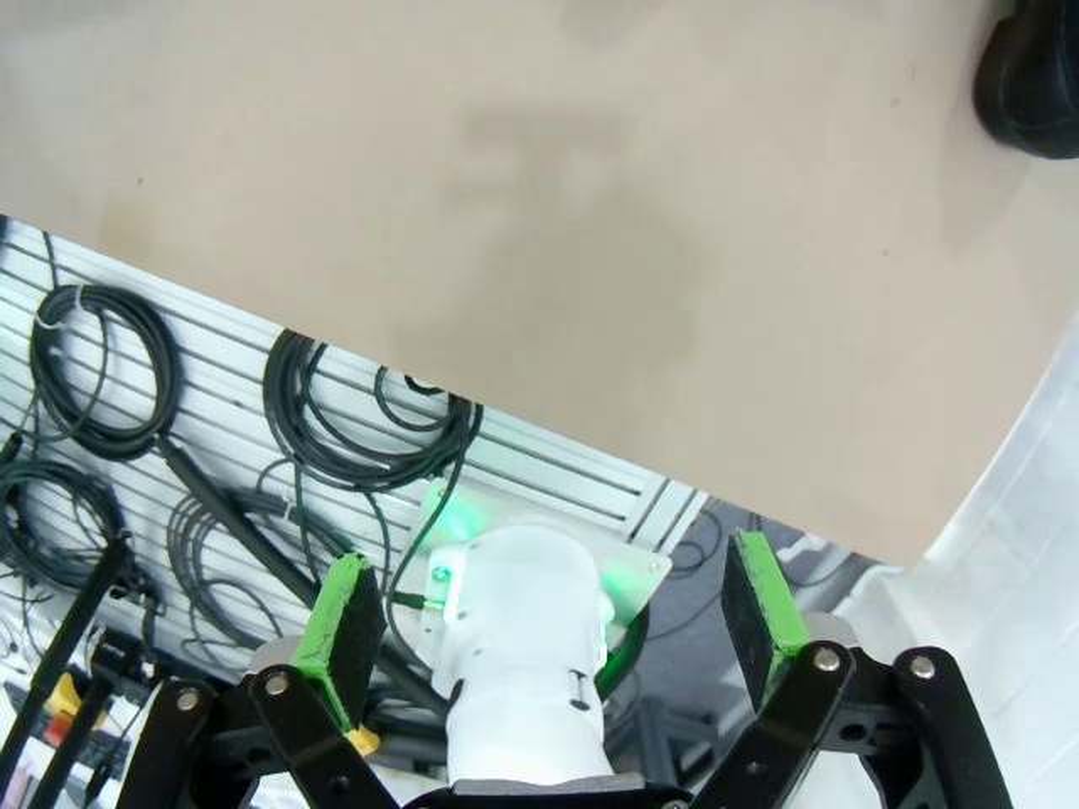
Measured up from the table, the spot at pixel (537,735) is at 77 mm.
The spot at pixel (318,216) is 0 mm above the table.
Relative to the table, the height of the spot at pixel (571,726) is 64 mm.
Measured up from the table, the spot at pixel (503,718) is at 62 mm.
